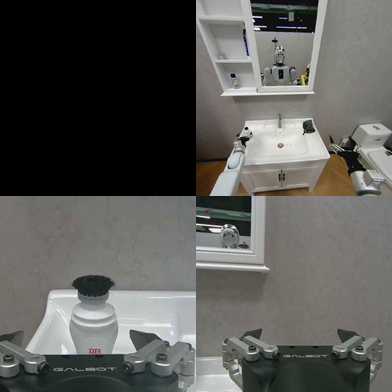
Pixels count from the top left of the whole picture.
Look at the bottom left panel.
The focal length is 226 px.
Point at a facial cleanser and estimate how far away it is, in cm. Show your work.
Position in the image: (93, 320)
Endpoints: (71, 314), (115, 314)
Size in pixels = 115 - 71 = 44 px
Real size ~ 3.6 cm
Depth = focal length * real size / size in pixels = 226 * 3.6 / 44 = 18.5 cm
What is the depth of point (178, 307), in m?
0.339
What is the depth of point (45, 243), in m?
0.372
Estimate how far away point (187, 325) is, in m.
0.335
